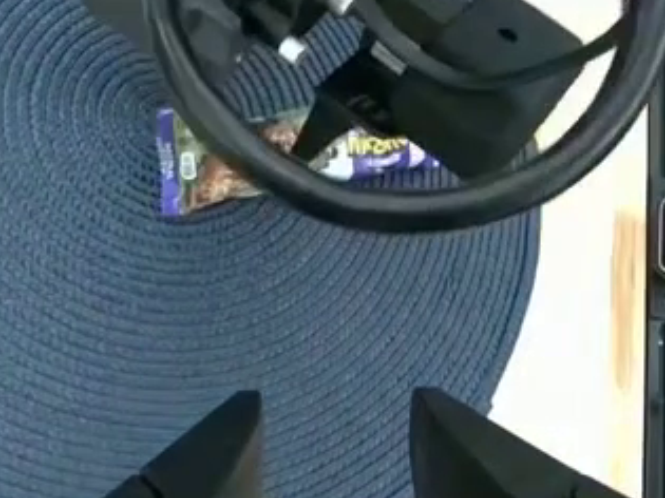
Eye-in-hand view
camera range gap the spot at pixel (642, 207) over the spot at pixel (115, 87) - 9.4 centimetres
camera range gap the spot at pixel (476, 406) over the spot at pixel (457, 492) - 22.8 centimetres
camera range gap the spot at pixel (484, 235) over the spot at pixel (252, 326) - 5.7 centimetres
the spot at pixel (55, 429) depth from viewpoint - 24.4 centimetres
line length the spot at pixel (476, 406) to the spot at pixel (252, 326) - 11.0 centimetres
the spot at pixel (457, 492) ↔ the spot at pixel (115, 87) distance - 25.3 centimetres
